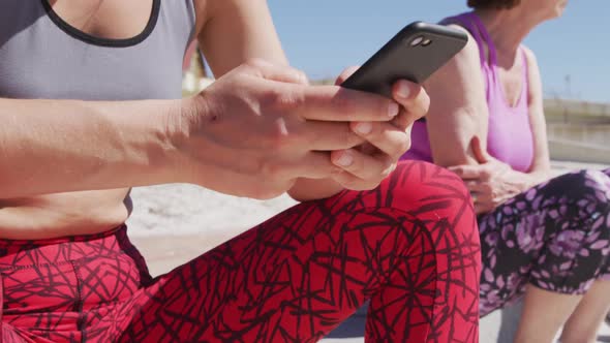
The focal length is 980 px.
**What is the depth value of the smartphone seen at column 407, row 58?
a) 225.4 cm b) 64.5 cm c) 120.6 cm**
b

